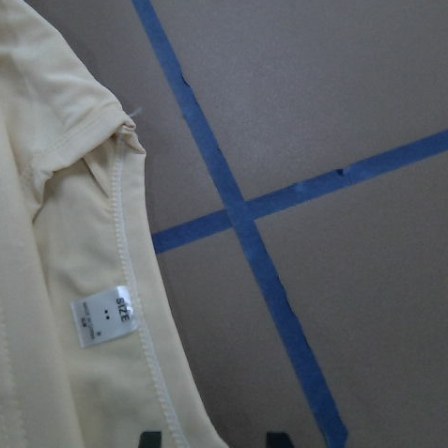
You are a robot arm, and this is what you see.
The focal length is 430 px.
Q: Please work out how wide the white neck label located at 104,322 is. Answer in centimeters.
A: About 2.6 cm
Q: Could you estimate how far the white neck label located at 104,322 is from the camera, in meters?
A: About 0.182 m
